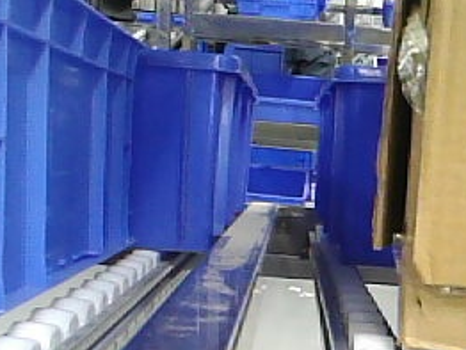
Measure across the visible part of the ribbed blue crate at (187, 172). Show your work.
Actual size ≈ 17.1 cm
Opposite edges: (182, 249), (197, 54)
Size in the image = √((197 − 182)² + (249 − 54)²) = 196 px
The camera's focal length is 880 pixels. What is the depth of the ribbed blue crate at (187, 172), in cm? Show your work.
Distance from the camera = focal length × actual size / size in the image = 880 × 17.1 / 196 = 76.8 cm
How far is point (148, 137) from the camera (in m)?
0.761
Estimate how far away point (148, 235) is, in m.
0.779
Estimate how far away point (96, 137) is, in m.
0.607
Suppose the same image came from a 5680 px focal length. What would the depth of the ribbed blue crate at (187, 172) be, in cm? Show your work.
Distance from the camera = focal length × actual size / size in the image = 5680 × 17.1 / 196 = 495.6 cm
